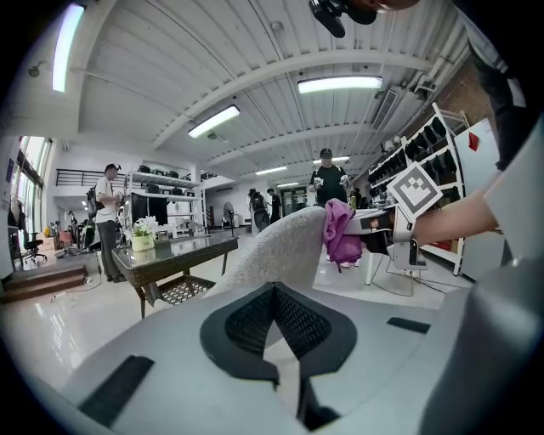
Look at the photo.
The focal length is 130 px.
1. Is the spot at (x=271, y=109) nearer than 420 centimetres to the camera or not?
yep
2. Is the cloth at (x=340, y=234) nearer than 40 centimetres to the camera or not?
yep
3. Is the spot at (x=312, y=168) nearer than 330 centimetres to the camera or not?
nope
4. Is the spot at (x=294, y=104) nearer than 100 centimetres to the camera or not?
nope
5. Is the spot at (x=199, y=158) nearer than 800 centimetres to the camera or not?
yep
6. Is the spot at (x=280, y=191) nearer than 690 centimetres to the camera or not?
yep
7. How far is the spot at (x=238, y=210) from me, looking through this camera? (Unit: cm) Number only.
539
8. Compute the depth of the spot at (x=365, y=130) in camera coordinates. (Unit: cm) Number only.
244
